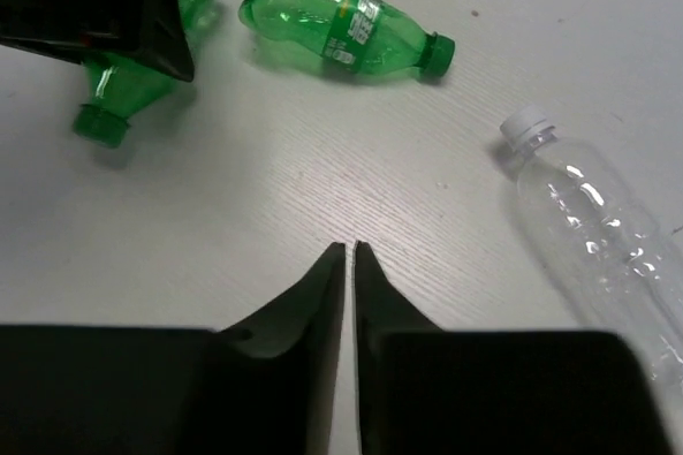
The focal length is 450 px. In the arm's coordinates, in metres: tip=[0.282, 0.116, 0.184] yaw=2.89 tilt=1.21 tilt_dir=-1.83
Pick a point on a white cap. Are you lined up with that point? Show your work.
White cap: pixel (526, 128)
Going straight down, the gripper lands at: (351, 305)
Error right in the image: about 0.116 m
Error up in the image: about 0.114 m
Image right, in the arm's axes = (cos(yaw), sin(yaw)) = (cos(2.89), sin(2.89)) = (-0.969, 0.249)
Image up, in the arm's axes = (-sin(yaw), cos(yaw)) = (-0.249, -0.969)
Move = error right * image right + error up * image up = 0.116 * (-0.969, 0.249) + 0.114 * (-0.249, -0.969) = (-0.141, -0.082) m
New position = tip + move = (0.282, 0.116) + (-0.141, -0.082) = (0.141, 0.034) m
Distance to move = sqrt((-0.141)^2 + (-0.082)^2) = 0.163 m
Lined up (within 0.02 m)? 0.163 >= 0.02, so no
